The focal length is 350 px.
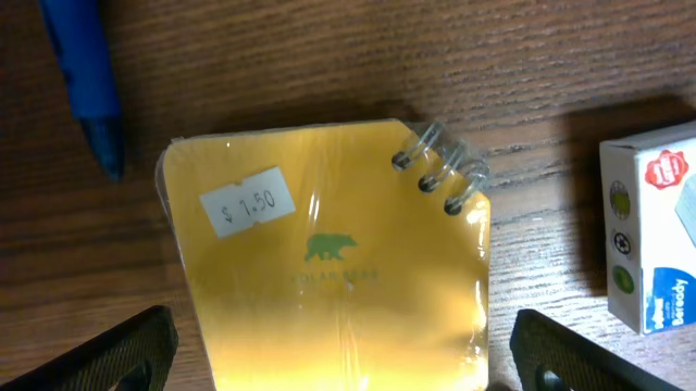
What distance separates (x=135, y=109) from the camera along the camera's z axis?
0.099m

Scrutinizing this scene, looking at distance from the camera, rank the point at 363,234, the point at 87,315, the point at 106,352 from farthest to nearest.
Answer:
the point at 87,315, the point at 363,234, the point at 106,352

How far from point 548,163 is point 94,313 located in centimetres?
15.0

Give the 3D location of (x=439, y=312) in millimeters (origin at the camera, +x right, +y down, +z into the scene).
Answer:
(25, 31, 91)

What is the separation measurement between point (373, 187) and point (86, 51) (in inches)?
3.10

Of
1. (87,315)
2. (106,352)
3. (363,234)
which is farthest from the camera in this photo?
(87,315)

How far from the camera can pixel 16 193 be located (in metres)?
0.107

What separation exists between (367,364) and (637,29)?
11.3cm

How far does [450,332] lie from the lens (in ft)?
0.304

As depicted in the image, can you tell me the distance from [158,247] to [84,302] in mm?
35

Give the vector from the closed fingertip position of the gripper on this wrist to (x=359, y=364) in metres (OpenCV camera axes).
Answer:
(0.004, 0.012, 0.002)

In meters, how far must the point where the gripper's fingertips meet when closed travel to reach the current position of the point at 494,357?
0.056

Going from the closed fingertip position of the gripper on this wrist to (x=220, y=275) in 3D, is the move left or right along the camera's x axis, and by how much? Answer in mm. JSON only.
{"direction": "left", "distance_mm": 33}

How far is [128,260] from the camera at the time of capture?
0.111 meters

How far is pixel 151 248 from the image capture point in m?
0.109

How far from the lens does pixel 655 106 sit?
0.093 meters

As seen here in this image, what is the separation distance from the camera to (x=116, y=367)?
0.071 meters

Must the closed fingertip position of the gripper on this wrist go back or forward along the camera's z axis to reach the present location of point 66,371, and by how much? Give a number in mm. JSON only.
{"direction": "back", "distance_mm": 35}

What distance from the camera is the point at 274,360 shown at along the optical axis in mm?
98

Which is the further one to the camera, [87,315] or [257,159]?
[87,315]

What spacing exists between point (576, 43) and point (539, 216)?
47mm

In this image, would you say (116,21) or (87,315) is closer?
(116,21)

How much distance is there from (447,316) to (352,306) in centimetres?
2.5

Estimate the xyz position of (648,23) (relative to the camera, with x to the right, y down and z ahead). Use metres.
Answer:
(0.077, -0.043, 0.089)

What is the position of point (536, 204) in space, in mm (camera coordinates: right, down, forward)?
(55, 3, 101)

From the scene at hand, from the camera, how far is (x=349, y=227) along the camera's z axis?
0.289 feet

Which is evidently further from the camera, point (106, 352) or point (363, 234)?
point (363, 234)
